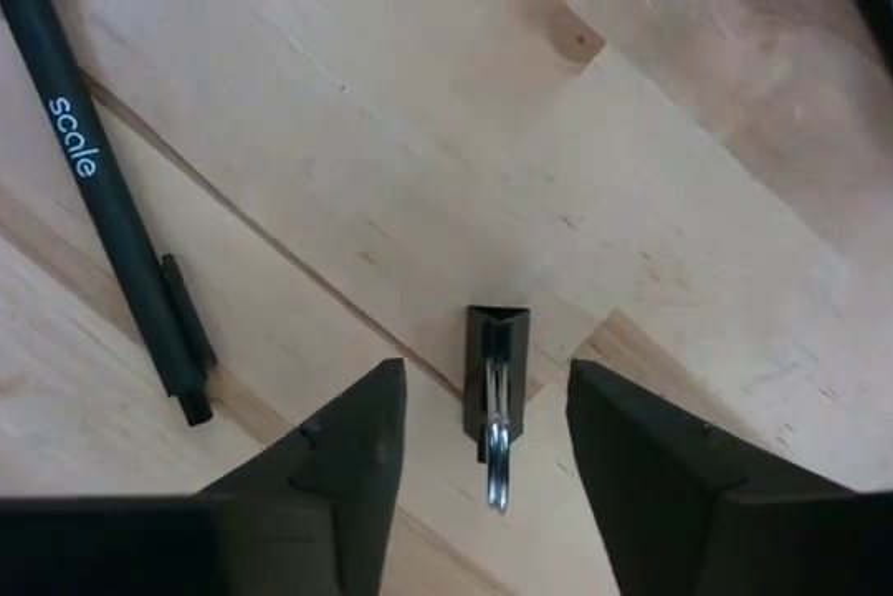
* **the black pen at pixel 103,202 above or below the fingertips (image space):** above
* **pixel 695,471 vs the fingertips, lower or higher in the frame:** lower
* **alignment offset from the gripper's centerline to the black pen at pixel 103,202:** left: 9.1 centimeters and up: 3.2 centimeters
